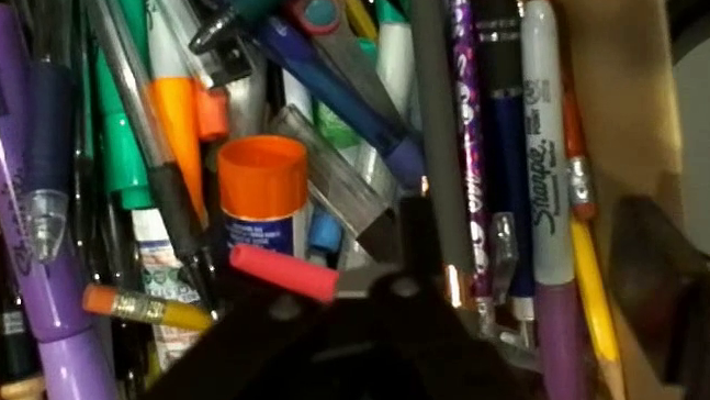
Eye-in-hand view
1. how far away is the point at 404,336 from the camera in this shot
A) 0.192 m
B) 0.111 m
B
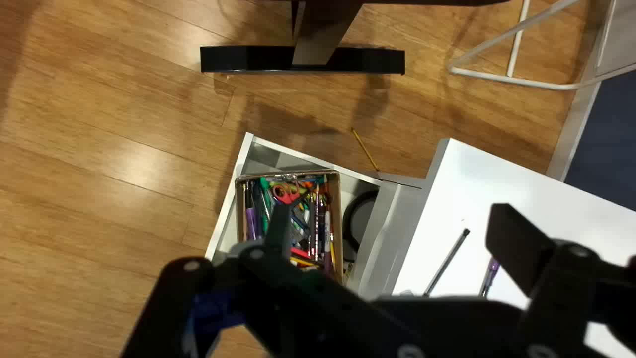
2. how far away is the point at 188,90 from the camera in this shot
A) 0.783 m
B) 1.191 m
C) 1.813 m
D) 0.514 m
B
